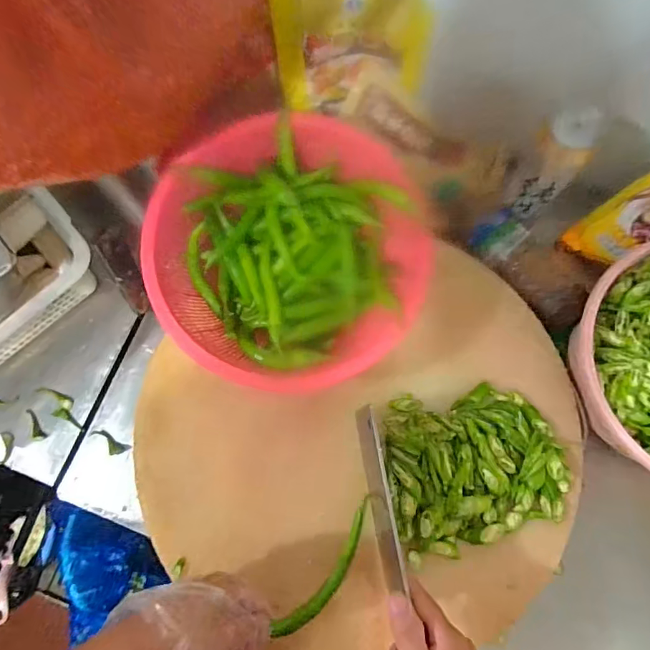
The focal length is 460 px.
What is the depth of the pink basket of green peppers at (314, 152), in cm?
47.3
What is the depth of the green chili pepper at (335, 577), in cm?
43.2
